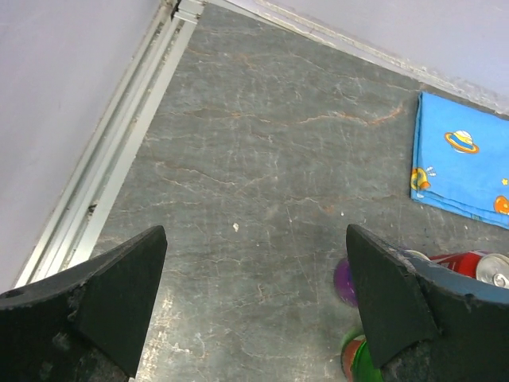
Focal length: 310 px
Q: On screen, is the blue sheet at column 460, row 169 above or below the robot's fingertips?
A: above
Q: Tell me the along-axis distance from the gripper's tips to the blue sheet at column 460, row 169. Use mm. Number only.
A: 233
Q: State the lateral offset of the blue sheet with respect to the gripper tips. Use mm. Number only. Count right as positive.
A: 302
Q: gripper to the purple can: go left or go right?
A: right
